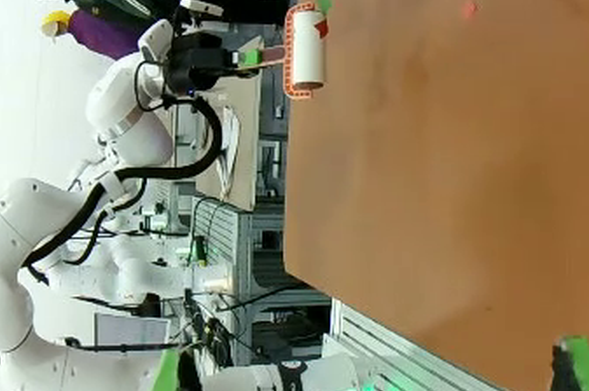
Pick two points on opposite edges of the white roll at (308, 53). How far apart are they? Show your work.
True size ≈ 10.8 cm
Edges: (308, 11), (308, 88)
Size in pixels = 88 - 11 = 77 px
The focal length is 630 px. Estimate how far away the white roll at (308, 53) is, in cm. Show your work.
Depth = focal length × true size / size in pixels = 630 × 10.8 / 77 = 88.4 cm
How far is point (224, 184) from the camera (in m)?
2.318
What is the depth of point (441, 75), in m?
0.760
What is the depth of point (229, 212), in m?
2.352
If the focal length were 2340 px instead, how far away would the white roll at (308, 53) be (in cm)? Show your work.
Depth = focal length × true size / size in pixels = 2340 × 10.8 / 77 = 328.2 cm
